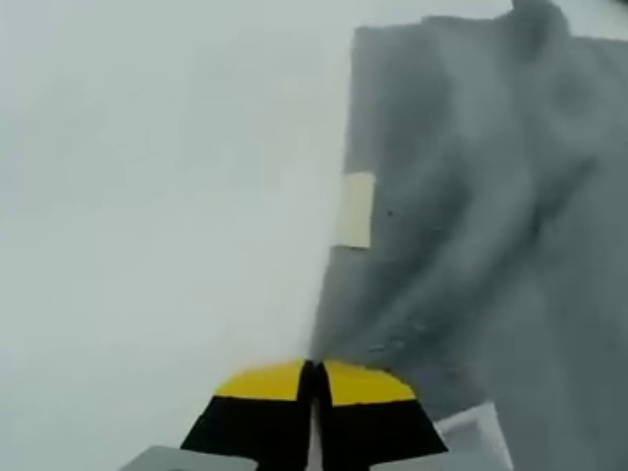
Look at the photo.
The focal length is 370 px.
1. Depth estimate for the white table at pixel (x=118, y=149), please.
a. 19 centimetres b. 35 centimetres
a.
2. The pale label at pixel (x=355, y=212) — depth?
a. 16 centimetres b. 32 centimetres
a.
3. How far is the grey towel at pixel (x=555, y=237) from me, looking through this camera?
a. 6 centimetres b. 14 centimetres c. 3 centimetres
b.
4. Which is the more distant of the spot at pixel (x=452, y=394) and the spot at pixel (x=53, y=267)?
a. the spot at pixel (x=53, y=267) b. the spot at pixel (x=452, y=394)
a.
